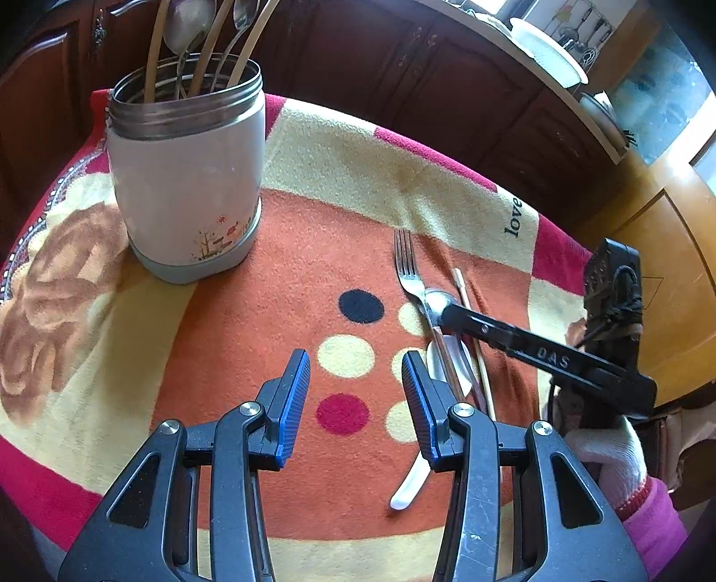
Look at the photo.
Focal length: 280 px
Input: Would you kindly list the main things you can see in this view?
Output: In view are a pale container holding utensils, a fork, other loose utensils, a patterned cloth, wooden cabinets, a gloved hand and black gripper parts.
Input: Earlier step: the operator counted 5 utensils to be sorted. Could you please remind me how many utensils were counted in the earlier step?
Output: The operator counted 5 utensils in the earlier step.
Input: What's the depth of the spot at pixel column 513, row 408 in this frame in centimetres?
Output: 21.9 centimeters
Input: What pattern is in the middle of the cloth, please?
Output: Coloured dots
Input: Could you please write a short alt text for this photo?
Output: A gripper's two jaws reach over a colourful cloth with utensils and a container on it in a kitchen.
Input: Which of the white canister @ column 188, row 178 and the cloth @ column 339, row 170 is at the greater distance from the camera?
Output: the cloth
